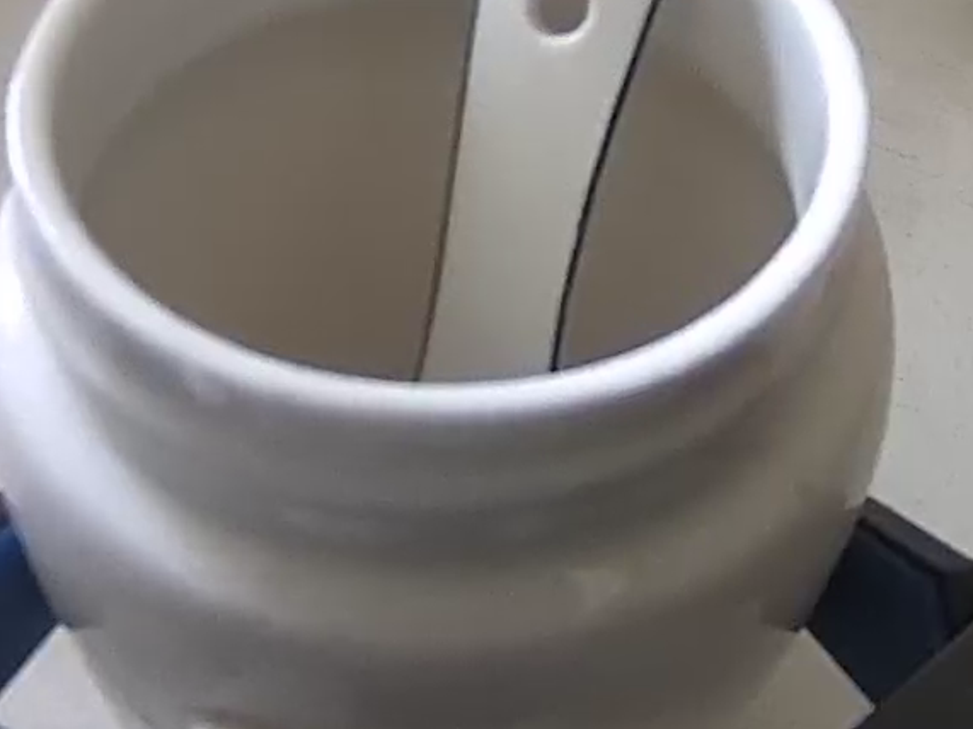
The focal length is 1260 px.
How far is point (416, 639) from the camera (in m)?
0.078
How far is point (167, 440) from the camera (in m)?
0.078
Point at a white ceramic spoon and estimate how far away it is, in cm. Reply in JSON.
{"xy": [561, 87], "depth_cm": 10.5}
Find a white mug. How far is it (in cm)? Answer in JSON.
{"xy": [433, 326], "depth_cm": 11.2}
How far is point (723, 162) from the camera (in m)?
0.111
